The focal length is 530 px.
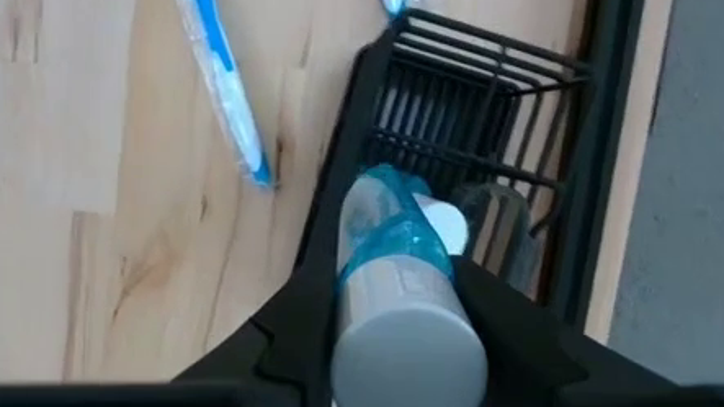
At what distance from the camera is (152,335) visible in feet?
0.903

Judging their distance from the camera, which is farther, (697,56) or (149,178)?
(697,56)

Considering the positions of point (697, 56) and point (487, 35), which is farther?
point (697, 56)

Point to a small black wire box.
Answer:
(471,105)

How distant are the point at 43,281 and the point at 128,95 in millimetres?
105

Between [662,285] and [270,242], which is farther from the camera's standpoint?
[662,285]

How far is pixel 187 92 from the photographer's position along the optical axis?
260mm

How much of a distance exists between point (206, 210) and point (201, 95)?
58mm

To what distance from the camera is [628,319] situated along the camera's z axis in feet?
4.091

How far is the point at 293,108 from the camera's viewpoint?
0.267 metres

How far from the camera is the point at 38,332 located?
10.57 inches

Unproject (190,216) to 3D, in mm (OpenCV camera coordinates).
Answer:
(-88, 7, 269)

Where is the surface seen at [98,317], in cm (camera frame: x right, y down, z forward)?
(-13.7, 5.9, 27.1)

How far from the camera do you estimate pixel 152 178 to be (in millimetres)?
264

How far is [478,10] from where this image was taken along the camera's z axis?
270 mm

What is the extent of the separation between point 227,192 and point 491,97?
0.453ft

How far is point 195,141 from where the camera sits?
263 millimetres

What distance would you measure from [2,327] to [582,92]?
32.1 cm
